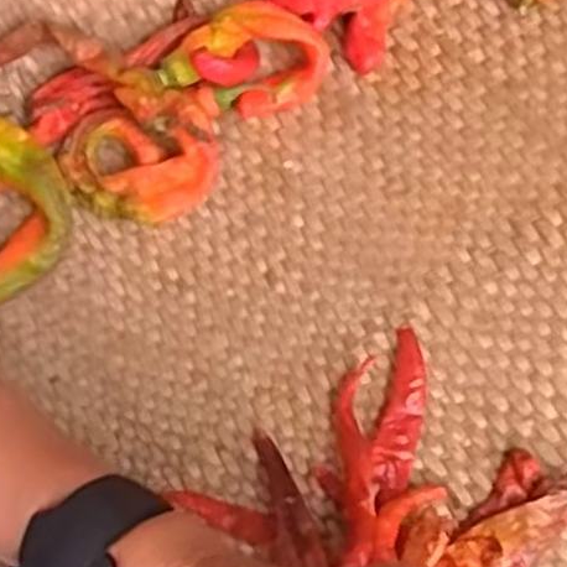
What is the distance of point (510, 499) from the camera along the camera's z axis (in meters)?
0.436

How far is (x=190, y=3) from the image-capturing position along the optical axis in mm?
530

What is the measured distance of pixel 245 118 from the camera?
0.521 metres

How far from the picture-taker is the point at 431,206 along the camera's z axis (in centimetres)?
50.5

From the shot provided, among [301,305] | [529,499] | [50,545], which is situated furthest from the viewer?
[301,305]

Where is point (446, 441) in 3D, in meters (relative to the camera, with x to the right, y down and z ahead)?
(0.077, 0.075, 0.456)

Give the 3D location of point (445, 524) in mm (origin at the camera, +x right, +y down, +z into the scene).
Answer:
(70, 105, 421)

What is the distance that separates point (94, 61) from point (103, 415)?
0.184 m

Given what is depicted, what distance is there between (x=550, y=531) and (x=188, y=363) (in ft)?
0.607

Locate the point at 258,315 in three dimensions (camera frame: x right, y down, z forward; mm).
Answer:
(-13, 16, 484)

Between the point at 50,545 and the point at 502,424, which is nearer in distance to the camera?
the point at 50,545

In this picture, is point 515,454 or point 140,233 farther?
point 140,233

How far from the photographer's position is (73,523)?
31.3 centimetres

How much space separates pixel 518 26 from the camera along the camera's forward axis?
1.816 feet

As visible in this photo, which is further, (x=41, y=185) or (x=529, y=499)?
(x=41, y=185)

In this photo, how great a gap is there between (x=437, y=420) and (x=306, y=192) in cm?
14.1

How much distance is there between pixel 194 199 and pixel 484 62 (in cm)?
18.6

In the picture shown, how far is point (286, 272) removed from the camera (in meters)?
0.493

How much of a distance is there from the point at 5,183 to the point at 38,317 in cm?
7.3

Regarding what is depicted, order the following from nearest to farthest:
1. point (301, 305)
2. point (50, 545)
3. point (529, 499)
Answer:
point (50, 545) < point (529, 499) < point (301, 305)

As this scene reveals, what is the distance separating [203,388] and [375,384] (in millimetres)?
84

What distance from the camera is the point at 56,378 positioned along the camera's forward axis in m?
0.470

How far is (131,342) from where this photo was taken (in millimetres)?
479
